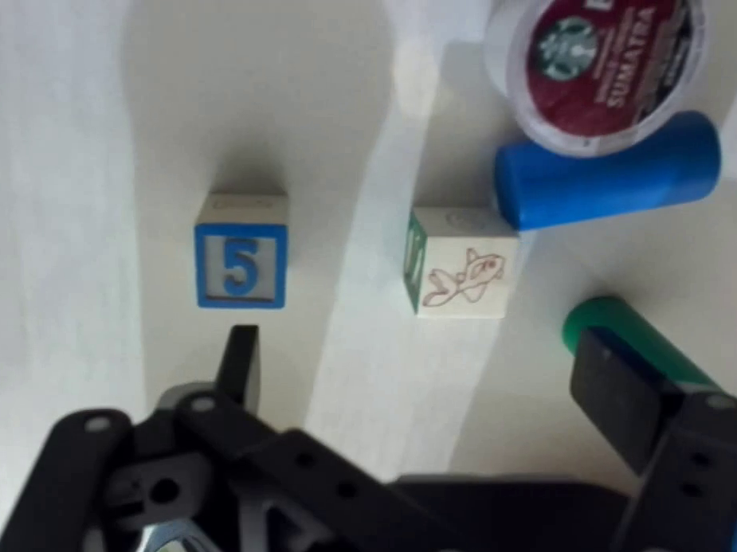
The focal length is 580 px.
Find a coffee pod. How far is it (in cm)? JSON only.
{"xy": [595, 67], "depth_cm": 14.6}
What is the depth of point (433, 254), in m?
0.186
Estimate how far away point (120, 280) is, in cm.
22.0
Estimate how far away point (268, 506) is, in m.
0.091
